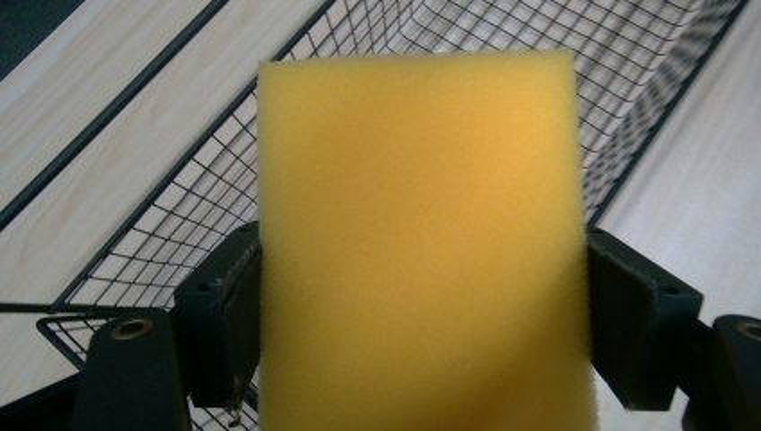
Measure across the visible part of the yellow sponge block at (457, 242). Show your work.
Physical size ~ 6.8 cm
Edges: (260, 245), (583, 241)
Size in the image = sqrt((583 - 260)**2 + (245 - 241)**2) = 323 px
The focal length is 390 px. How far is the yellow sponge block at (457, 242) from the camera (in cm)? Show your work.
Depth = focal length * physical size / size in the image = 390 * 6.8 / 323 = 8.2 cm
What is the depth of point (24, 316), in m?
0.228
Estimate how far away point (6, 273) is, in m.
0.236
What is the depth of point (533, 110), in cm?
7.9
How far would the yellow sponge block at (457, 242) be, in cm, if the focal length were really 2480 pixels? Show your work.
Depth = focal length * physical size / size in the image = 2480 * 6.8 / 323 = 52.2 cm
